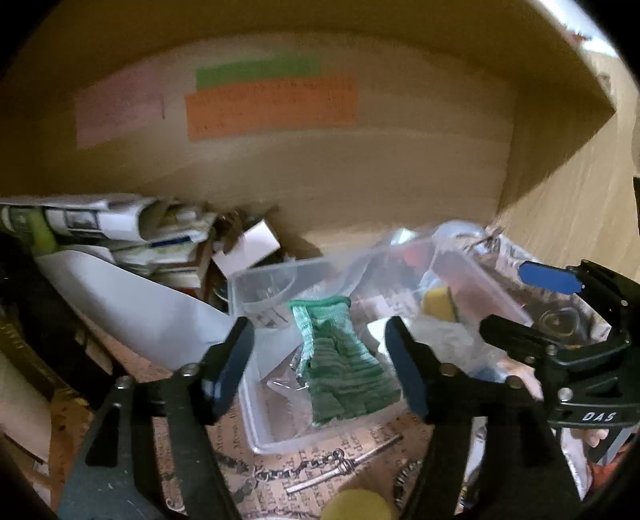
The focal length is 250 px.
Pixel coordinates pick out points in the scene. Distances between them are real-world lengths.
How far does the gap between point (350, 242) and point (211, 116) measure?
0.870 ft

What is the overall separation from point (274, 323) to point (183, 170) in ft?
0.710

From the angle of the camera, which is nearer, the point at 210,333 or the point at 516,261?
the point at 210,333

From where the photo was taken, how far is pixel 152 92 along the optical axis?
0.185 m

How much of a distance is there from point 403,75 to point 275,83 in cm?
16.4

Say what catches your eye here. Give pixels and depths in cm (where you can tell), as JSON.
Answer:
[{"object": "small white box", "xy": [248, 250], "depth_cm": 25.7}, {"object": "clear plastic bin", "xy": [256, 404]}, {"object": "wooden shelf", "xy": [360, 188], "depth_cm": 32.5}, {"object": "yellow ball", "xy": [356, 506]}, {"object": "green knitted cloth", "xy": [344, 360], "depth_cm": 17.4}]

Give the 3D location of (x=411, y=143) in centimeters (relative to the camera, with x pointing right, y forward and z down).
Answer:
(12.8, 30.0, -16.1)

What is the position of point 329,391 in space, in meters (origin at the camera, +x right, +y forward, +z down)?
(0.006, 0.152, 0.092)

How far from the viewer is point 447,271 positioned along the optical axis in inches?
11.04

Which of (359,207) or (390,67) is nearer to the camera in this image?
(390,67)

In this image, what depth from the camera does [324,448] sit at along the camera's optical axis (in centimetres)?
15.7

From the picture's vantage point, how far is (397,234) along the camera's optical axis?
380 millimetres

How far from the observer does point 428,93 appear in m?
0.257

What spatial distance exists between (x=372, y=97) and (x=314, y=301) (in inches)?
9.90

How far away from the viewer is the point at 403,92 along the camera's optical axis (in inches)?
10.00

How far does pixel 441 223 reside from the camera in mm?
392

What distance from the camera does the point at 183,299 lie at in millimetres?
201

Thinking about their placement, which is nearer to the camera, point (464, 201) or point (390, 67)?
point (390, 67)
